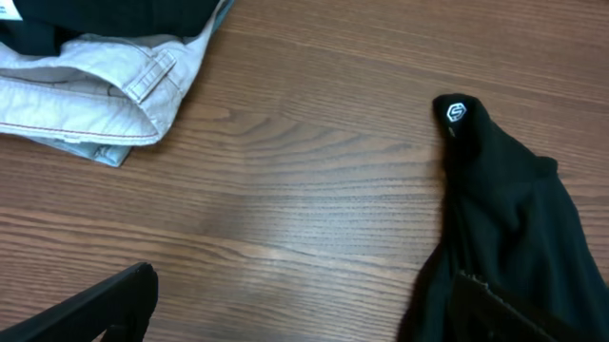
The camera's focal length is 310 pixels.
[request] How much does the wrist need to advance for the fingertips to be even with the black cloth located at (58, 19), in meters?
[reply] 0.144 m
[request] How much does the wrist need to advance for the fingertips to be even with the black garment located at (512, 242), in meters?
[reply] 0.135 m
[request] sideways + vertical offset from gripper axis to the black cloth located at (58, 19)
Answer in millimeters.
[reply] 155 mm to the left and 74 mm up
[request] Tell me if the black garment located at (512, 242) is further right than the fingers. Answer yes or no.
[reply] yes
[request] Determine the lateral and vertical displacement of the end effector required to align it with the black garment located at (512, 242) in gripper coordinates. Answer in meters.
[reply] 0.174 m to the right and 0.095 m down
